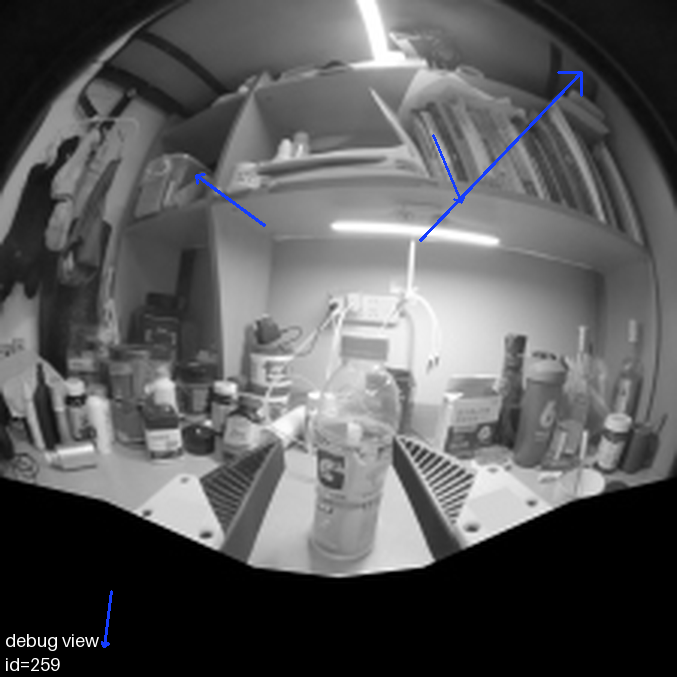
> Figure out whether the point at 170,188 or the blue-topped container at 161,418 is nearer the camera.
The blue-topped container at 161,418.
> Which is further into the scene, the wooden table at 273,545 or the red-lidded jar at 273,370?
The red-lidded jar.
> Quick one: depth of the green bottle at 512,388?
About 18.2 in.
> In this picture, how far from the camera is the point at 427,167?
About 15.1 in.
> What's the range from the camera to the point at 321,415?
About 8.0 in.
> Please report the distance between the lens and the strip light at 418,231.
About 16.7 in.
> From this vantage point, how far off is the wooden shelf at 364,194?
About 15.0 in.
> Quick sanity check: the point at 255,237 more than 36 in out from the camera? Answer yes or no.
No.
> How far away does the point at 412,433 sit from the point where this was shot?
About 21.5 in.
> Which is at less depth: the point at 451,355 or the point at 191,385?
The point at 191,385.
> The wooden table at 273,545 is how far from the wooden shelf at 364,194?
About 19.6 in.
